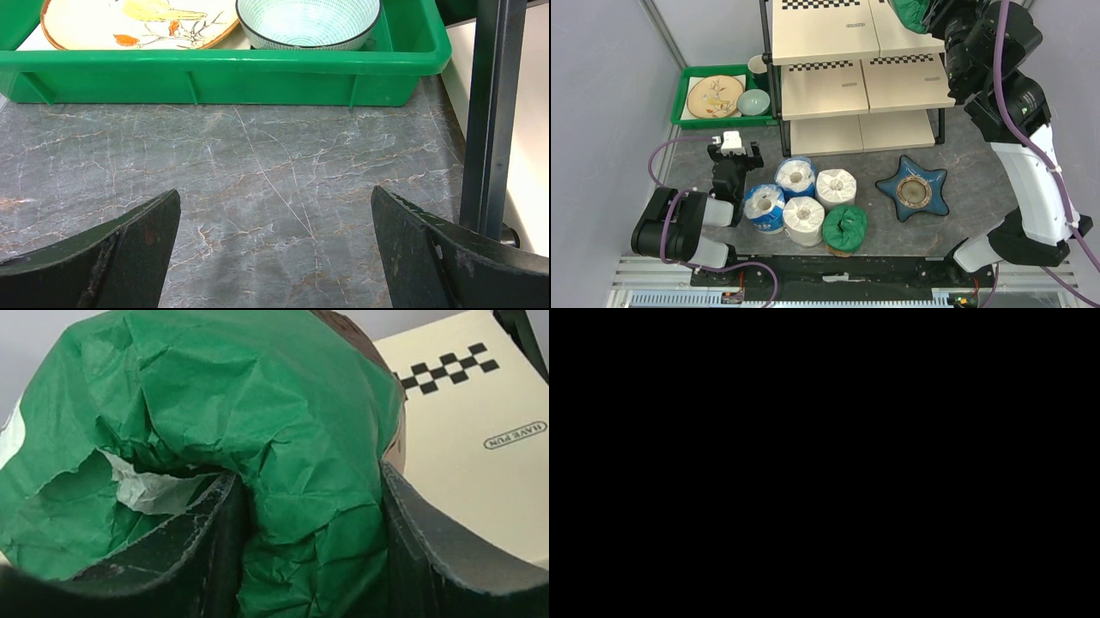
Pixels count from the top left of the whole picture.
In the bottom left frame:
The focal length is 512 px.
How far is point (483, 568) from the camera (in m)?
0.073
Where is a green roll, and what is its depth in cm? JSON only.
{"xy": [215, 427], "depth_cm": 10.8}
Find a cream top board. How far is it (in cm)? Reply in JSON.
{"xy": [517, 466], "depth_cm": 31.4}
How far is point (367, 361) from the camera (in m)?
0.148
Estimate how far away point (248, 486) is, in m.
0.118
